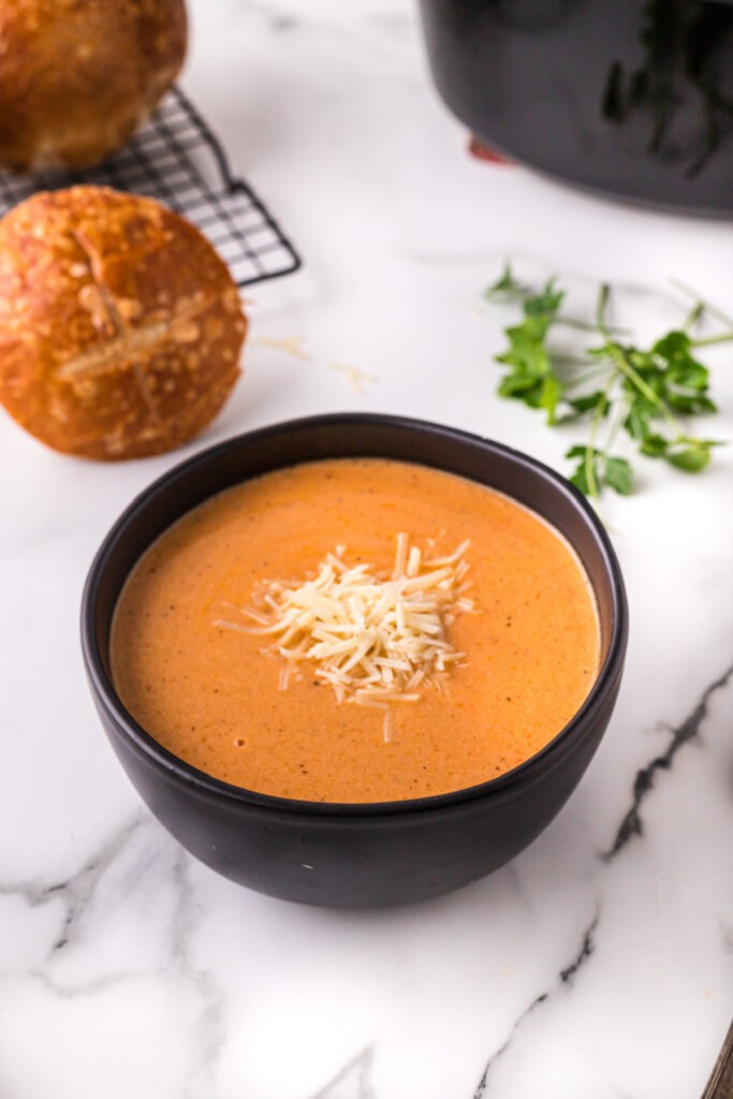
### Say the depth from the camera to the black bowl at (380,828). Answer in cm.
About 46.0 cm from the camera.

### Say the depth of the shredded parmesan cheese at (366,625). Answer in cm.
About 51.0 cm from the camera.

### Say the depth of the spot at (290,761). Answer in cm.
About 49.2 cm from the camera.

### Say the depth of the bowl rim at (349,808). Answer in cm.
About 45.9 cm from the camera.

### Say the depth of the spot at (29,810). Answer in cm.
About 55.5 cm from the camera.

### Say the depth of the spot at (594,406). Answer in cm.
About 68.0 cm from the camera.

